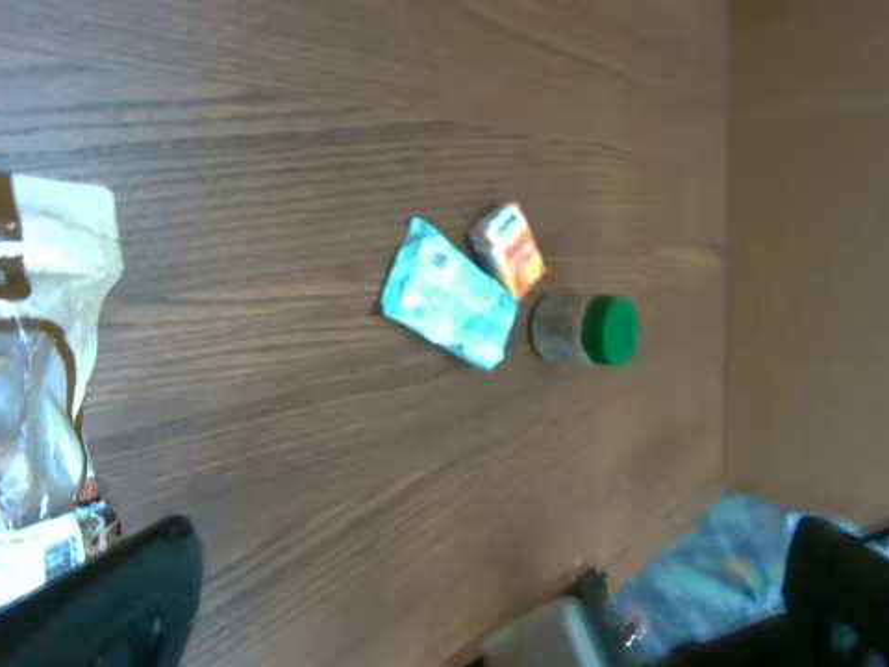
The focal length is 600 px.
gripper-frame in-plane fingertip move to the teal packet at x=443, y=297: 3.2 centimeters to the left, then 10.9 centimeters down.
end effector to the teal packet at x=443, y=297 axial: 36.4 centimeters.
